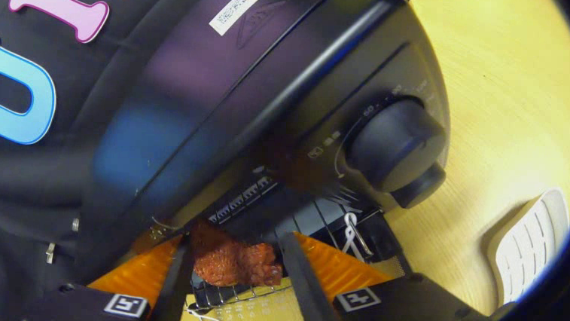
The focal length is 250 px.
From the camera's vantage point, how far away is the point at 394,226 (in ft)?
0.651

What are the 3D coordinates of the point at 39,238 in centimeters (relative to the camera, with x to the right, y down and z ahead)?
(-85.8, 37.8, 51.7)

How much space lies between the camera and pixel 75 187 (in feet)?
1.787

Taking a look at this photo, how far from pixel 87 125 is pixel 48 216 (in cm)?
44.1

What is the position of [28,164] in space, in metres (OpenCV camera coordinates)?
(-0.718, 0.041, 0.419)

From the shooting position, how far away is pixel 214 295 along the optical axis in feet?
0.791

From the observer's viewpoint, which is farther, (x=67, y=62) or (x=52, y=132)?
(x=52, y=132)

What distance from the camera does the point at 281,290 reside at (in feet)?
0.739

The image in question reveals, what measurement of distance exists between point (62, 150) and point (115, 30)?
403 mm

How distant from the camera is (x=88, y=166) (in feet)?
1.758

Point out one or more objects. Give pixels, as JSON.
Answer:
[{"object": "wooden table", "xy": [504, 83]}, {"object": "reddish food", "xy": [233, 262]}, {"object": "wire rack", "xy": [241, 298]}, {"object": "black oven", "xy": [263, 98]}, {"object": "knob", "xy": [395, 143]}]

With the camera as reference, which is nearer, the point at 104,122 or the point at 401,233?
the point at 401,233

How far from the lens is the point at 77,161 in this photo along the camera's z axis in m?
0.508

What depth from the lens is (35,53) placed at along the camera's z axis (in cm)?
27.7

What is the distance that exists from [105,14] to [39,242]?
0.928m

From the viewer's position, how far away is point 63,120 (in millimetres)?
423

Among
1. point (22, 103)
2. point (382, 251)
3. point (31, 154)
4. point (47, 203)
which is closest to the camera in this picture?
point (382, 251)

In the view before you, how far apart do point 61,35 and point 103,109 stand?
0.242 meters
